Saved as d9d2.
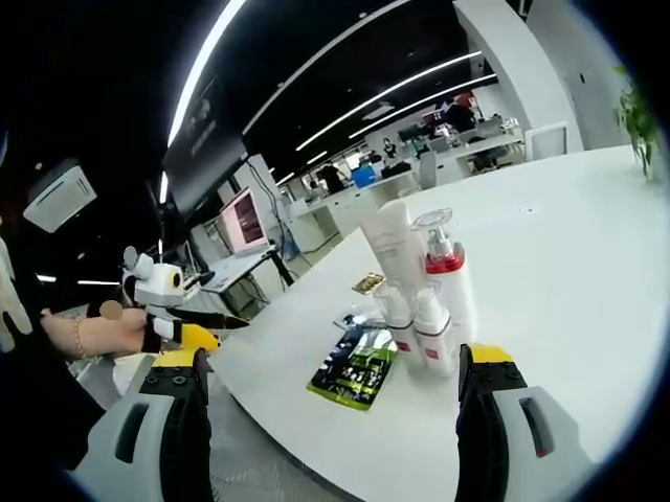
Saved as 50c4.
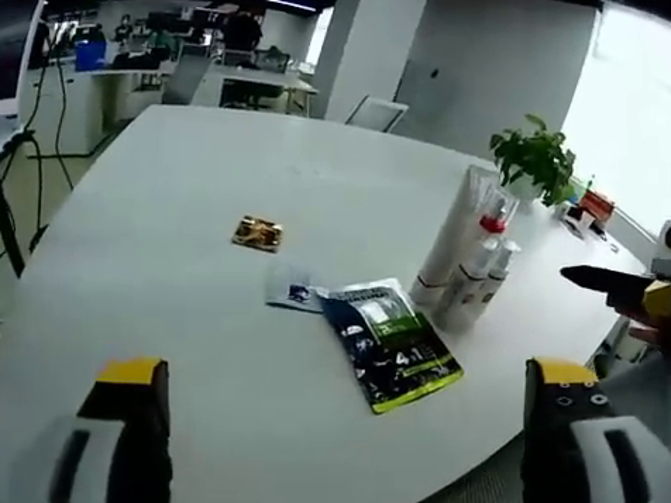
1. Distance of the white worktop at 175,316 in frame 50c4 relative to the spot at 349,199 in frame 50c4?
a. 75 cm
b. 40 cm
b.
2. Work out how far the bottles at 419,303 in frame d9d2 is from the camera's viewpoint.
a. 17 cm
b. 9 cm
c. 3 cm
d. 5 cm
a.
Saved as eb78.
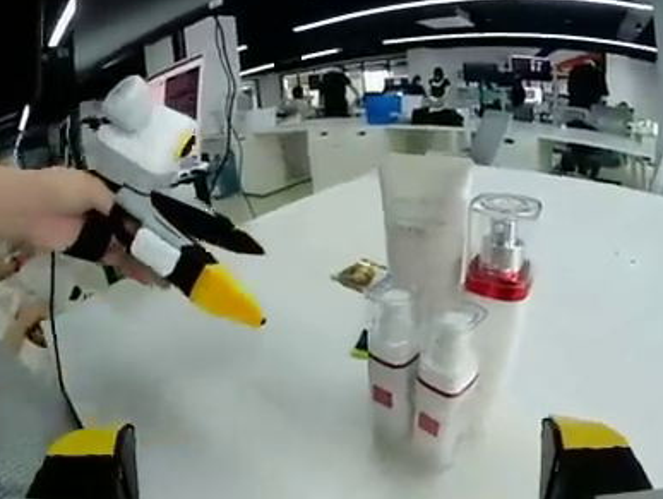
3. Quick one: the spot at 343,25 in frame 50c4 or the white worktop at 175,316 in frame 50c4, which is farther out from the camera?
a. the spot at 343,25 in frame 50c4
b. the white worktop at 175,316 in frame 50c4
a.
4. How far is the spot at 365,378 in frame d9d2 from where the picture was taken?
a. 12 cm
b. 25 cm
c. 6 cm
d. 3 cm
b.
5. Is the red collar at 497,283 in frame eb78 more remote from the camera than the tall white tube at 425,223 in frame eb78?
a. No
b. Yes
a.
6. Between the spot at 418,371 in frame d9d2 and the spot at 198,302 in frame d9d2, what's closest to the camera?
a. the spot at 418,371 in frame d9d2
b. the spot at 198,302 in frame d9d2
a.
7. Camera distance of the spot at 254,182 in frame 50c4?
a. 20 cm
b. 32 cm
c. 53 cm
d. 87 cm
c.
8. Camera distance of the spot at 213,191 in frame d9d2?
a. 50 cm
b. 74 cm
b.
